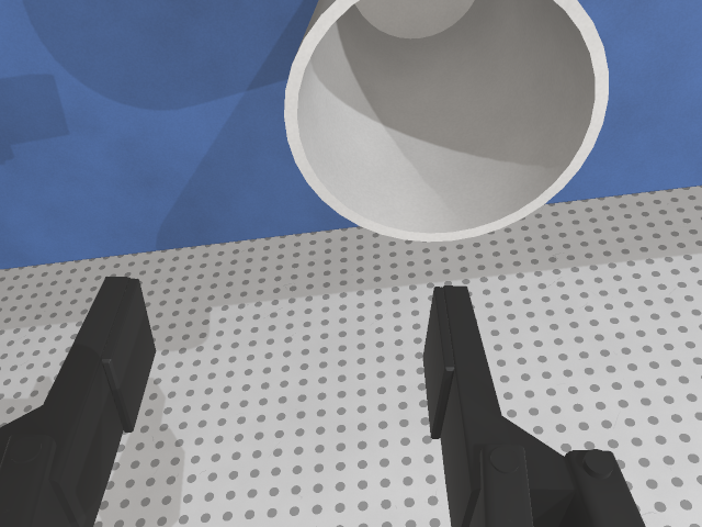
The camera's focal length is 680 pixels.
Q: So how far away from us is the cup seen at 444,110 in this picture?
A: Approximately 21.4 centimetres
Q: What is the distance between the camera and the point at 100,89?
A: Approximately 26.3 centimetres
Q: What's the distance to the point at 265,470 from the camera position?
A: Approximately 48.2 centimetres
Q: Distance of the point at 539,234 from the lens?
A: Approximately 62.0 centimetres
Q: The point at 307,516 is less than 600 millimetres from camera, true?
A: Yes
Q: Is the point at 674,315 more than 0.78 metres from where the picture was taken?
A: No
